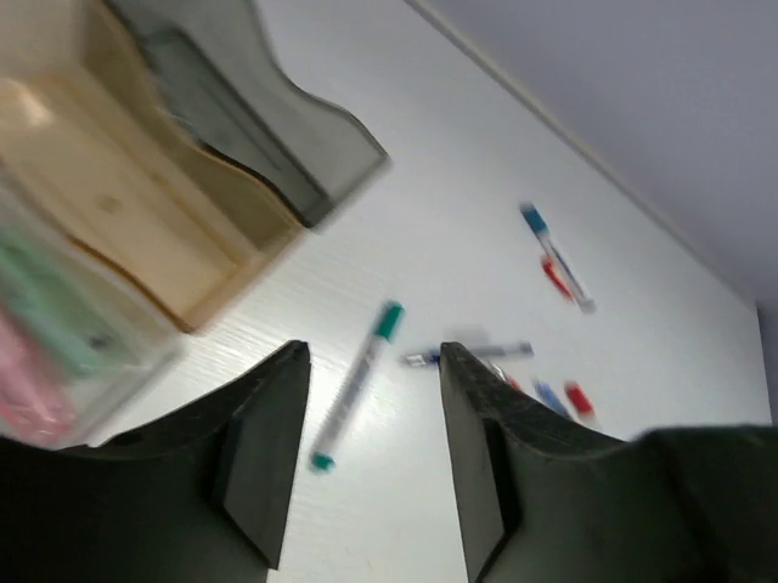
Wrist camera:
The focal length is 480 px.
Quick one: lateral offset from the jaws to the teal-capped marker at (x=322, y=460)? [cm]
left by 3.5 centimeters
what's the forward distance to the translucent green highlighter from the fingertips along the tool axis
[cm]
4.7 centimeters
Is the translucent green highlighter to the gripper's left or to its right?
left
What is the distance between the camera and the teal-capped marker at (x=322, y=460)? [cm]
27.8 centimeters
